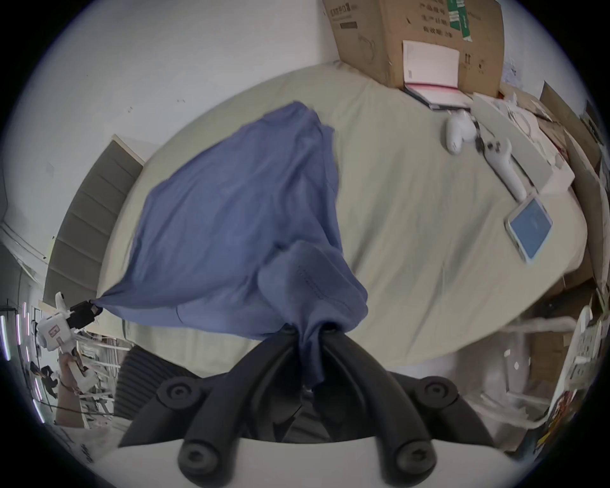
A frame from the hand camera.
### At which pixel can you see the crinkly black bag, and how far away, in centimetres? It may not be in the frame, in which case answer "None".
None

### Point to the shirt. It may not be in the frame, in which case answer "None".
(x=231, y=204)

